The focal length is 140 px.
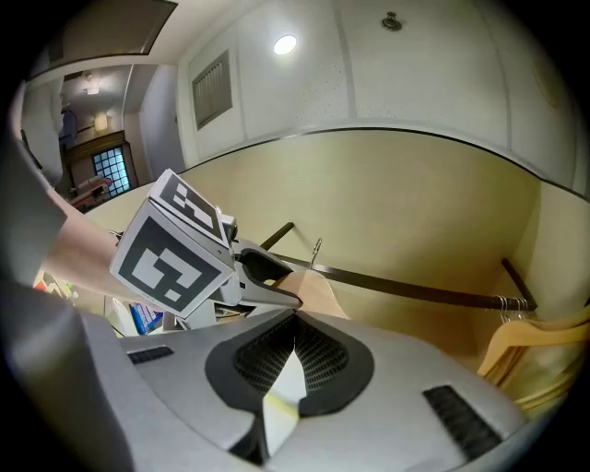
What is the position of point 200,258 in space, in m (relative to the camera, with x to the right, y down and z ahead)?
(-0.051, 0.011, 0.066)

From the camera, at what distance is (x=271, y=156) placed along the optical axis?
41.8cm

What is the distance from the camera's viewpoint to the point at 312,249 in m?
0.53

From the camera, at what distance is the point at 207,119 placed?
2.025 ft

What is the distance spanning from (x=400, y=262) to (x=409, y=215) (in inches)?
6.23

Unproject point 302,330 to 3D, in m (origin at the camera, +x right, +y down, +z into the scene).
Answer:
(0.005, 0.070, 0.093)

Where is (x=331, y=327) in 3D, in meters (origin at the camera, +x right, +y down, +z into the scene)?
(0.023, 0.059, 0.081)

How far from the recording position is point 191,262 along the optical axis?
6.4cm

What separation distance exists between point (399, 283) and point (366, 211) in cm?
21.9

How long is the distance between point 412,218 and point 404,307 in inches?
14.23

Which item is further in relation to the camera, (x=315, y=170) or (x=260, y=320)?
(x=315, y=170)

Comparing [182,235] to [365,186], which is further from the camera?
[365,186]

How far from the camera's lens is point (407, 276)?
0.39 m

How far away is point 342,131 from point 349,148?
0.161 ft

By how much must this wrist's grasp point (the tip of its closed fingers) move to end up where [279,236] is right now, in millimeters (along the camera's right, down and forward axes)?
(-47, -57, 343)

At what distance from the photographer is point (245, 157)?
463mm

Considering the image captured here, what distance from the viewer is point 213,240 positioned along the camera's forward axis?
81 millimetres

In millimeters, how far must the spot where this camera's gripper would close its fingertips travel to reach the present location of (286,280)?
92

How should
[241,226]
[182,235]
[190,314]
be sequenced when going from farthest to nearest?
[241,226] > [190,314] > [182,235]

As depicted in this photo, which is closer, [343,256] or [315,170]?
[315,170]

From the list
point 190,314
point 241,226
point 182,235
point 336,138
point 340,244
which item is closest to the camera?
point 182,235

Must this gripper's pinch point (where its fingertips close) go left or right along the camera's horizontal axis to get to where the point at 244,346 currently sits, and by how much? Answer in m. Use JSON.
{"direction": "left", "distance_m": 0.020}

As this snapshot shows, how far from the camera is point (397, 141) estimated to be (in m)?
0.25

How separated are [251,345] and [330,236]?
43.2 cm

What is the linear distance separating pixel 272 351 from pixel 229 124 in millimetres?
917

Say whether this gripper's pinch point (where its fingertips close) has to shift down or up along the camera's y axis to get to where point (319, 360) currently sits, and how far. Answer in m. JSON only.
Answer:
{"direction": "down", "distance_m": 0.029}

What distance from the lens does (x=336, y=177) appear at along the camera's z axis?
1.195 ft
